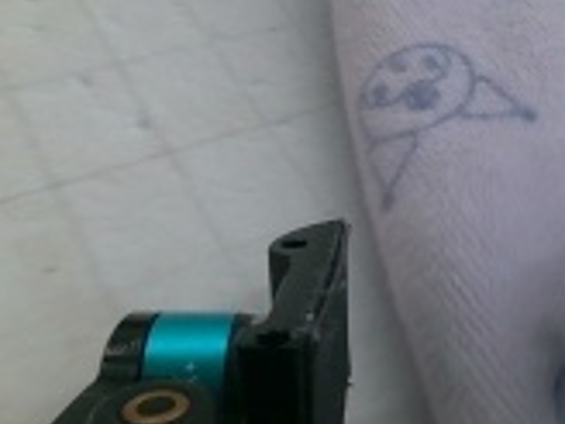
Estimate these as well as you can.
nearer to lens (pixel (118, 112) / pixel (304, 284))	Pixel (304, 284).
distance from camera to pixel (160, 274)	5 inches.
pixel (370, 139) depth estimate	5 inches.
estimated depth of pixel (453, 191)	5 inches.
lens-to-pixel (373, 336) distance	4 inches.
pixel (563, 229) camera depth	5 inches.
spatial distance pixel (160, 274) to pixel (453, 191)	2 inches.
